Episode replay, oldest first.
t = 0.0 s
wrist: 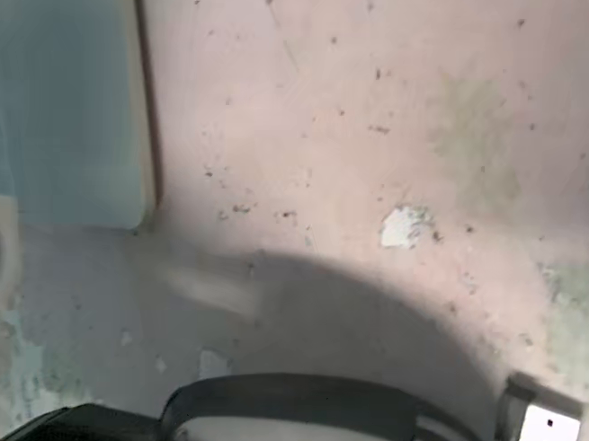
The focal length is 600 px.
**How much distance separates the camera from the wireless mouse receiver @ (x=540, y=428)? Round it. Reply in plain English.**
From where the picture was taken, the wireless mouse receiver @ (x=540, y=428) is about 15 cm away.

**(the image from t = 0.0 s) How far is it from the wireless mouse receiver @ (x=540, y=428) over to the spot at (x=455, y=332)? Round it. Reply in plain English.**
The spot at (x=455, y=332) lies at a distance from the wireless mouse receiver @ (x=540, y=428) of about 3 cm.

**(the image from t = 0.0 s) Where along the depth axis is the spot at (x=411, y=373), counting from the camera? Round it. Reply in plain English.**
Measured from the camera, the spot at (x=411, y=373) is 17 cm away.

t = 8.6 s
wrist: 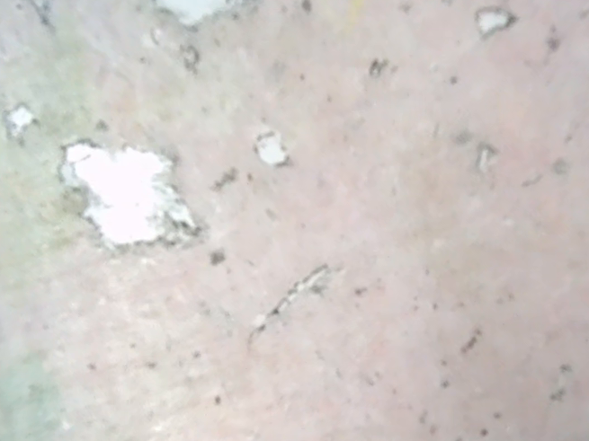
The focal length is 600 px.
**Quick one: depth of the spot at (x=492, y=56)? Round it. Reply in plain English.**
Seen from the camera, the spot at (x=492, y=56) lies at a depth of 9 cm.

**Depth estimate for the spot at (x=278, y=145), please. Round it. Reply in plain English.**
From the lens, the spot at (x=278, y=145) is about 9 cm away.

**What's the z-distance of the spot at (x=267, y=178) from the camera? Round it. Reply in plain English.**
Along the camera's viewing axis, the spot at (x=267, y=178) is 9 cm out.

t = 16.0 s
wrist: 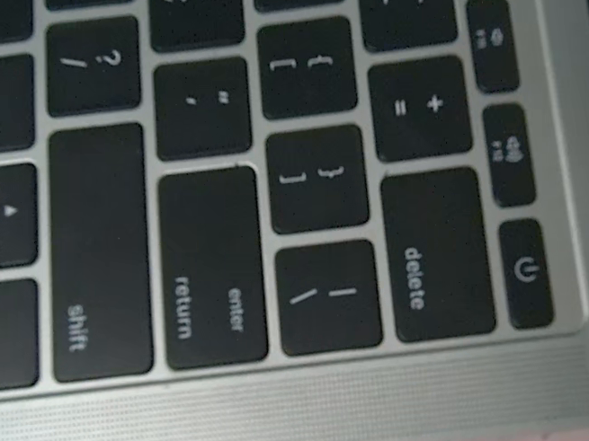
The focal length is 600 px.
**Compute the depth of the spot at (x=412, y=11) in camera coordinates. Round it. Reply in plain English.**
Looking through the camera, the spot at (x=412, y=11) is about 11 cm away.

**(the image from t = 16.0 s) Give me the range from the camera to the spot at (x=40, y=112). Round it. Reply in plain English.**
The scene depth at the spot at (x=40, y=112) is 12 cm.

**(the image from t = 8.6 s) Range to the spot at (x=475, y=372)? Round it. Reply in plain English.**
In camera coordinates, the spot at (x=475, y=372) has a depth of 9 cm.

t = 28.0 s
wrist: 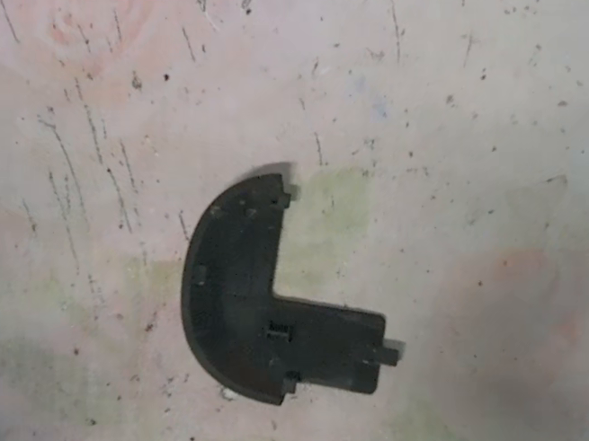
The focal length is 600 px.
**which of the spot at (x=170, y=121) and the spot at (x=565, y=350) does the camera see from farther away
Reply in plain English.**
Measured from the camera, the farther of the spot at (x=170, y=121) and the spot at (x=565, y=350) is the spot at (x=170, y=121).

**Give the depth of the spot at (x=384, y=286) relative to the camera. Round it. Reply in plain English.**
From where the picture was taken, the spot at (x=384, y=286) is about 16 cm away.

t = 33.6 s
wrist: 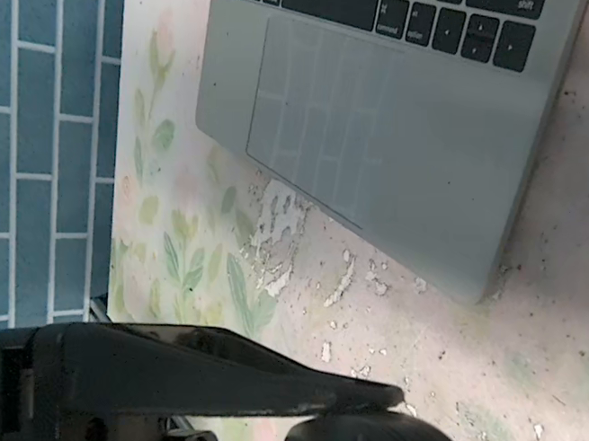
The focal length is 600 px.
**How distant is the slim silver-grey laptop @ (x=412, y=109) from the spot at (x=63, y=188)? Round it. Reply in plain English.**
The vector from the spot at (x=63, y=188) to the slim silver-grey laptop @ (x=412, y=109) has a length of 51 cm.

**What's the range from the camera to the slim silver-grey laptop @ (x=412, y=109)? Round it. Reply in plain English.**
The estimated depth of the slim silver-grey laptop @ (x=412, y=109) from the camera is 30 cm.

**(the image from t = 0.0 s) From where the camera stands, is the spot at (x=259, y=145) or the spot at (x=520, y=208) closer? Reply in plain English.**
Out of the spot at (x=259, y=145) and the spot at (x=520, y=208), closest to the camera is the spot at (x=520, y=208).

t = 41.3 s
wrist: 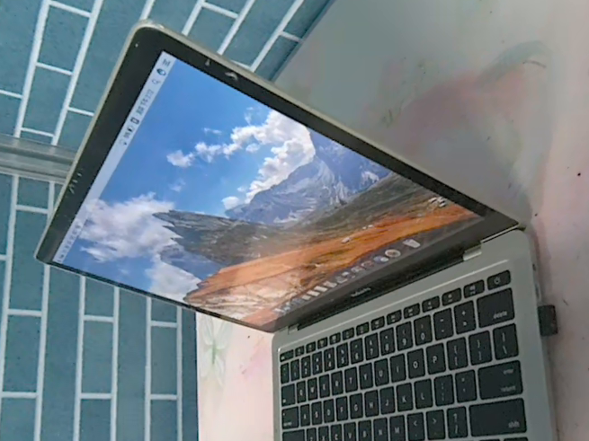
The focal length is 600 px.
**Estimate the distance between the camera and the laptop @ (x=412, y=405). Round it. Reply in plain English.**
The camera is separated from the laptop @ (x=412, y=405) by 38 cm.

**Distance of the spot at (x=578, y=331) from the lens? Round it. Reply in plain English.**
In this image, the depth of the spot at (x=578, y=331) is roughly 29 cm.

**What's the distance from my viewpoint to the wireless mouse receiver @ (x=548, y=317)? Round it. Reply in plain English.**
The distance from the camera to the wireless mouse receiver @ (x=548, y=317) comes out to 30 cm.

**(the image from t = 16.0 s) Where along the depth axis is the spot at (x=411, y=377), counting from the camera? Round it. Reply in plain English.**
The camera is separated from the spot at (x=411, y=377) by 10 cm.

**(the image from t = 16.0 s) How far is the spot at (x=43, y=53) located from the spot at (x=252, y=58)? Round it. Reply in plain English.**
The straight-line distance between the spot at (x=43, y=53) and the spot at (x=252, y=58) is 4 cm.

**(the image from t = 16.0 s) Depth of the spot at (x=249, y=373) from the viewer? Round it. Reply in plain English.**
In camera coordinates, the spot at (x=249, y=373) has a depth of 10 cm.

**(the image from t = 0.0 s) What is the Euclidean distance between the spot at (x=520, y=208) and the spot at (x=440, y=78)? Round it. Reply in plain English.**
Measured point to point, the spot at (x=520, y=208) and the spot at (x=440, y=78) are 4 cm apart.

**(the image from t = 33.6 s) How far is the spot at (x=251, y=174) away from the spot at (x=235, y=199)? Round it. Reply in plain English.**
The actual distance between the spot at (x=251, y=174) and the spot at (x=235, y=199) is close to 3 cm.

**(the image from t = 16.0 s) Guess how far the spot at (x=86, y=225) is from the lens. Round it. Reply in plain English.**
From the look of it, the spot at (x=86, y=225) is 11 cm from the camera.

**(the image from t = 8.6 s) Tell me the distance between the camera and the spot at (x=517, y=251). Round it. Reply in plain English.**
The spot at (x=517, y=251) appears at a camera distance of 9 cm.

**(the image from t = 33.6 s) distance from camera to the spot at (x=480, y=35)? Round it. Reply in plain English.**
Looking through the camera, the spot at (x=480, y=35) is about 27 cm away.

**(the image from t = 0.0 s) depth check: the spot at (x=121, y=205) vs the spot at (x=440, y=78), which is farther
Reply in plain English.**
Between the spot at (x=440, y=78) and the spot at (x=121, y=205), the one that lies farther from the camera is the spot at (x=121, y=205).

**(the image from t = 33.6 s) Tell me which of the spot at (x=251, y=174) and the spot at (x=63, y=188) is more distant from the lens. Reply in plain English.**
Of the spot at (x=251, y=174) and the spot at (x=63, y=188), the more remote from the camera is the spot at (x=63, y=188).

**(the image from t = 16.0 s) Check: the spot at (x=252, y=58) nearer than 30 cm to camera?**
yes

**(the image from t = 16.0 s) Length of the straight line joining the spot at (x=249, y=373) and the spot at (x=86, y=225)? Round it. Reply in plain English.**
Going straight from the spot at (x=249, y=373) to the spot at (x=86, y=225) covers 4 cm.

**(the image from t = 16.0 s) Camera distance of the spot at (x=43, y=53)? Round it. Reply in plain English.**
The estimated depth of the spot at (x=43, y=53) from the camera is 12 cm.

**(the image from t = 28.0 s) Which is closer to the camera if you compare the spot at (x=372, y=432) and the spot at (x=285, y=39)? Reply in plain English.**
The spot at (x=372, y=432) and the spot at (x=285, y=39) differ in depth, and the closer of them is the spot at (x=372, y=432).

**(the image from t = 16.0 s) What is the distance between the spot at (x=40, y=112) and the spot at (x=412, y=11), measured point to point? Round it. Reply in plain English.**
Going straight from the spot at (x=40, y=112) to the spot at (x=412, y=11) covers 7 cm.

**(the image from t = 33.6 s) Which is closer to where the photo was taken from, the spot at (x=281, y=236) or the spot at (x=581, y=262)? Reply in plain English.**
The spot at (x=281, y=236) and the spot at (x=581, y=262) differ in depth, and the closer of them is the spot at (x=581, y=262).

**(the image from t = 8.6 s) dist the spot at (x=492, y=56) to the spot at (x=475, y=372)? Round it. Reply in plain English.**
The spot at (x=492, y=56) and the spot at (x=475, y=372) are 4 cm apart.

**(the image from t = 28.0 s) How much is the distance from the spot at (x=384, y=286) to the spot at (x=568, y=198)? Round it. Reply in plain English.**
Taking depth into account, the spot at (x=384, y=286) and the spot at (x=568, y=198) are 5 cm apart.

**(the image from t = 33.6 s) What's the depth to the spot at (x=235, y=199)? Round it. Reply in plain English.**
Looking through the camera, the spot at (x=235, y=199) is about 47 cm away.

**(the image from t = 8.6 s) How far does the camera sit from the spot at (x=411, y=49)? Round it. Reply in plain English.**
Measured from the camera, the spot at (x=411, y=49) is 9 cm away.

